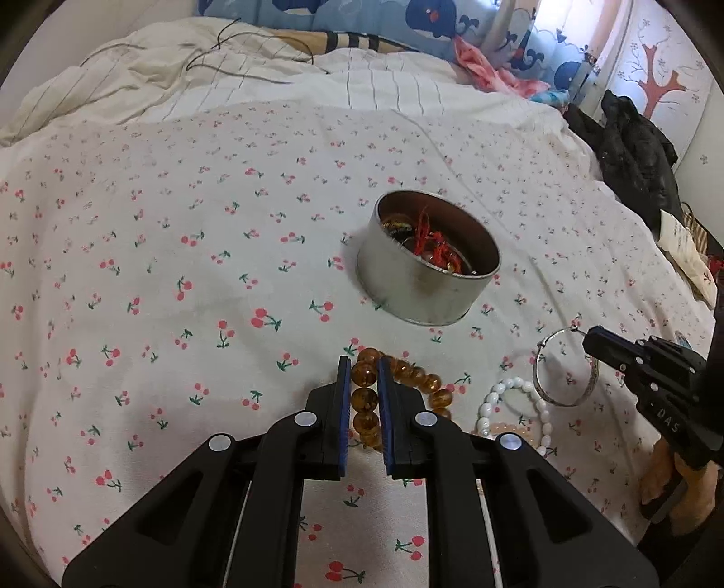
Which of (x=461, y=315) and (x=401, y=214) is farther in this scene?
(x=401, y=214)

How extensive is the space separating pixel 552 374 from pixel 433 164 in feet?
0.919

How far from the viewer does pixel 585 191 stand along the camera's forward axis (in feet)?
1.398

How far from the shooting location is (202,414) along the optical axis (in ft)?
0.412

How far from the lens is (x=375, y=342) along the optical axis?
16.6cm

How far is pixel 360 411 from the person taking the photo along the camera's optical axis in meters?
0.112

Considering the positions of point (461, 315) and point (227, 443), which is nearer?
point (227, 443)

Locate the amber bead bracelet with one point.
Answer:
(365, 398)

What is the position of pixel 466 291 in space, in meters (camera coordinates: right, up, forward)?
(0.066, 0.002, 0.163)

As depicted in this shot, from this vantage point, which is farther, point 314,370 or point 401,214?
point 401,214

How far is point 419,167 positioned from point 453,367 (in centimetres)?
25.4

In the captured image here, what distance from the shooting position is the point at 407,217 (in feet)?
0.726

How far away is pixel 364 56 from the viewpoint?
60.2cm

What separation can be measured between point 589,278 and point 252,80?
0.678 metres

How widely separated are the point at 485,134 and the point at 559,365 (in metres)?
0.440

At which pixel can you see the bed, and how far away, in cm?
(159,226), 17.6 cm

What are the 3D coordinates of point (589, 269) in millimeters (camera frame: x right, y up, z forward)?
(290, 32, 263)

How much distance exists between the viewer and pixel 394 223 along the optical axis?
0.716 feet

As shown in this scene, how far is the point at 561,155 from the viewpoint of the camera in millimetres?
516
